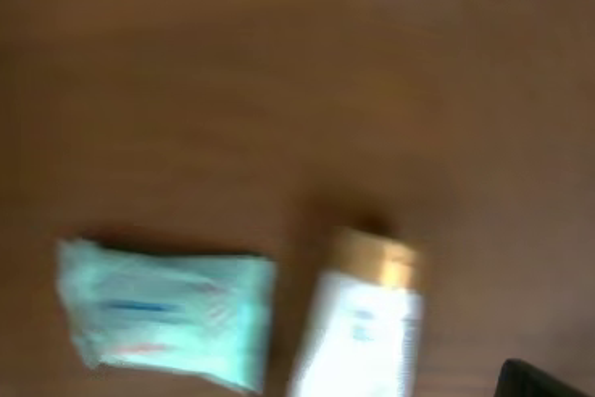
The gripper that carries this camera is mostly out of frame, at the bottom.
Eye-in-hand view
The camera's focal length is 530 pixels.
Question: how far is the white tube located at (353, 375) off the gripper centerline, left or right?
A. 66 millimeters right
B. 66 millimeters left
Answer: A. 66 millimeters right

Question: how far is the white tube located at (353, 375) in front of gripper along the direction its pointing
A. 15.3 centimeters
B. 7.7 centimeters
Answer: A. 15.3 centimeters

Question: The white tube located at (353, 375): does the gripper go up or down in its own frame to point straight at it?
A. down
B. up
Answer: A. down

